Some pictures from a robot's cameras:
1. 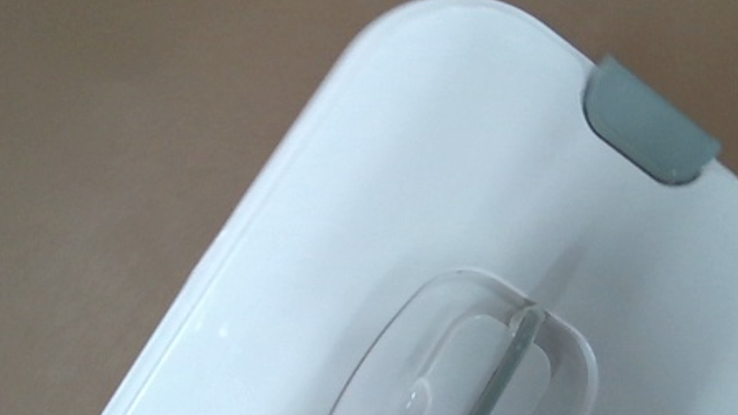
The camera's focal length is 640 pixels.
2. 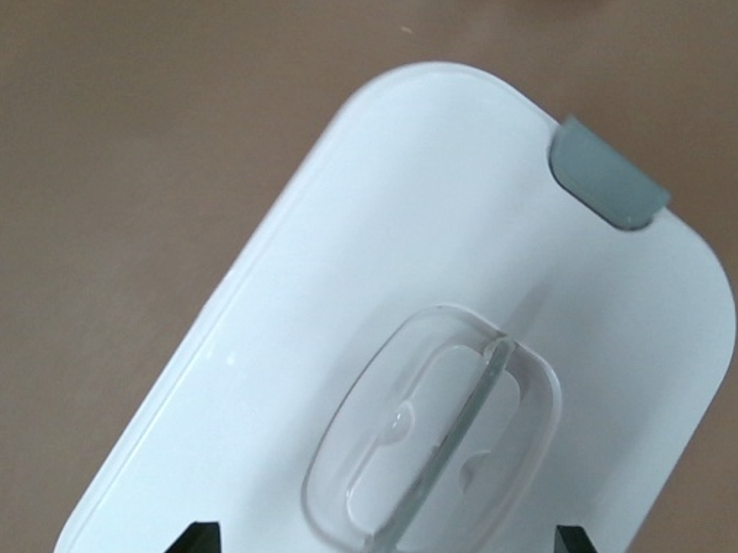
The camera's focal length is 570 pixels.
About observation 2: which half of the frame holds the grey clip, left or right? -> Right.
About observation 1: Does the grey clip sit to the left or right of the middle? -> Right.
